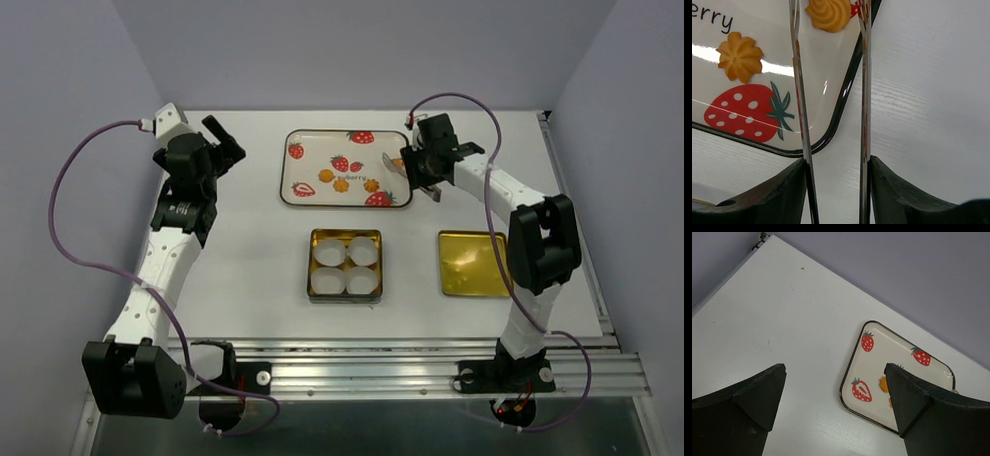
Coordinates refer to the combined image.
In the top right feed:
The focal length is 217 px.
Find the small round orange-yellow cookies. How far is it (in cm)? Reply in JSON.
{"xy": [828, 12], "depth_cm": 19.8}
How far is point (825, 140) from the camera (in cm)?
21.5
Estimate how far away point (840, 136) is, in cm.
22.9
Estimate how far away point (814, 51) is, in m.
0.207
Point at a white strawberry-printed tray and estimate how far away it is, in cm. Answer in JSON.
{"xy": [846, 93], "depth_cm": 20.8}
